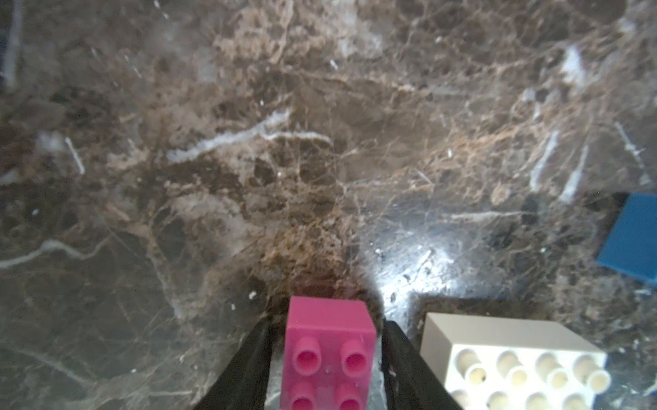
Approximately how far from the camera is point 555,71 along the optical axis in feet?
0.297

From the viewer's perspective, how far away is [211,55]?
81 mm

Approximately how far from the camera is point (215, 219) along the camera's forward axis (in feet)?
0.294

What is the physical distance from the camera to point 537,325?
0.102m

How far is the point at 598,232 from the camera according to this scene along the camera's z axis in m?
0.102

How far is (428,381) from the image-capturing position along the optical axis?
6.4 centimetres

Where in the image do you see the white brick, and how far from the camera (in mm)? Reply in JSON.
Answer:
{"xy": [511, 359], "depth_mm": 86}

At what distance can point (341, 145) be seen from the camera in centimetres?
8.9

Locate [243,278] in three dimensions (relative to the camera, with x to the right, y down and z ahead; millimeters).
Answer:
(-33, 28, 94)

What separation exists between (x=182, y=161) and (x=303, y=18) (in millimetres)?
65

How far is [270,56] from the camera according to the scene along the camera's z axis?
0.272ft

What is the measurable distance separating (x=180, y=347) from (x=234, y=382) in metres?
0.050

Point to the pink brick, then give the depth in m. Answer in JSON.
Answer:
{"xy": [328, 351], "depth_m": 0.078}

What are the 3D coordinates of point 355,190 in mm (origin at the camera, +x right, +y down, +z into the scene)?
(12, -5, 92)

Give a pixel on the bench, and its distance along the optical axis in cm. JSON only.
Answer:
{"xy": [319, 160], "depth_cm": 8.9}

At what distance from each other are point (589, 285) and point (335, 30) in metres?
0.152

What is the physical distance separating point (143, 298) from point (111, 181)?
0.044 metres
